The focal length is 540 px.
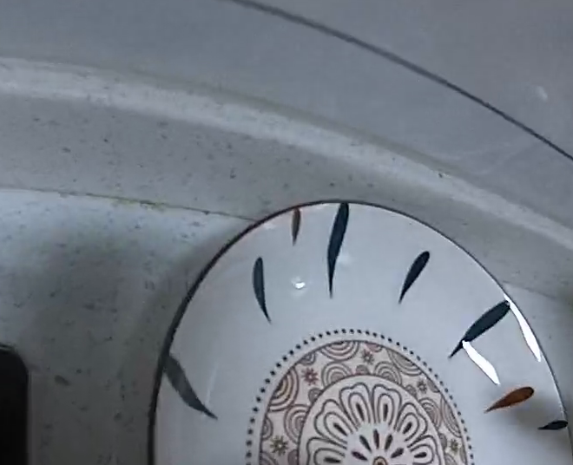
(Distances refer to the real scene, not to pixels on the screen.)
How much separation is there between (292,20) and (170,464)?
5.29 inches

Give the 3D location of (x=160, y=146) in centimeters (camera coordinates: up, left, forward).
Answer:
(3.1, 4.1, 17.7)

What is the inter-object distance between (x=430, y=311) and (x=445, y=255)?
0.026 m

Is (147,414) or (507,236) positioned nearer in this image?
(147,414)

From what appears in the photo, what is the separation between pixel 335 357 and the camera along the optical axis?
201 millimetres

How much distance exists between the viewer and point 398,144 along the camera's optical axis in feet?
0.684

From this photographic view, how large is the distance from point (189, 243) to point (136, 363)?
5.3 cm

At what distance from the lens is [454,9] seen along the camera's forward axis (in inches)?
6.03

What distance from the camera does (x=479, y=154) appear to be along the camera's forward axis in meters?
0.217

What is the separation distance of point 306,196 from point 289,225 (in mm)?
28

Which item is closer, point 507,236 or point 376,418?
point 376,418

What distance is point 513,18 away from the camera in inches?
6.13

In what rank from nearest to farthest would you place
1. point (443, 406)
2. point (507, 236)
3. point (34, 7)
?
point (34, 7) < point (443, 406) < point (507, 236)

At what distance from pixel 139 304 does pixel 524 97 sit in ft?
0.537

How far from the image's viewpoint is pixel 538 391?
222 millimetres

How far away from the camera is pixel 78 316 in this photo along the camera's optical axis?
0.165m

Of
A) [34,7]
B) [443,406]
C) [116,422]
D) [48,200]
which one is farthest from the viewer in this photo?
[443,406]

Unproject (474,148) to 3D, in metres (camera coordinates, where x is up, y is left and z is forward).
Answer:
(0.038, -0.078, 0.213)

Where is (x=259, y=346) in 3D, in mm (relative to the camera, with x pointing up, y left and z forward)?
(-40, 9, 184)

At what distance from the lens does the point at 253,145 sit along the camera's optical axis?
185 millimetres

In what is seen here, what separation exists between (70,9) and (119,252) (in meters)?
0.088

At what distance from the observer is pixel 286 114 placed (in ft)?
0.618

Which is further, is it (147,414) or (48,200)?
(48,200)
